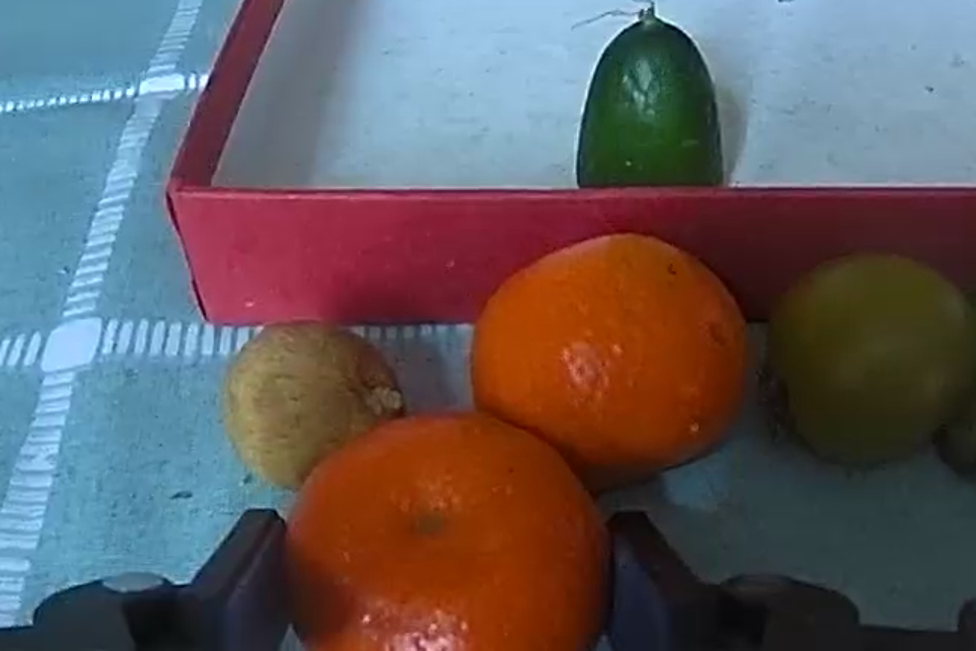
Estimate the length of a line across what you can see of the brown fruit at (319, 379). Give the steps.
Physical span: about 2.8 cm
Edges: (233, 442), (370, 344)
Span in pixels = sqrt((370 - 233)^2 + (442 - 344)^2) = 168 px
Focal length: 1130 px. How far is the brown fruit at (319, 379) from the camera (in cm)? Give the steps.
Distance = focal length * physical span / span in pixels = 1130 * 2.8 / 168 = 18.8 cm
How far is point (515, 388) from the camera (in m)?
0.166
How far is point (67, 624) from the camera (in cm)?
9.2
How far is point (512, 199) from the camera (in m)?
0.192
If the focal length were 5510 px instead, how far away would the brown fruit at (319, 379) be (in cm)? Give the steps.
Distance = focal length * physical span / span in pixels = 5510 * 2.8 / 168 = 91.8 cm
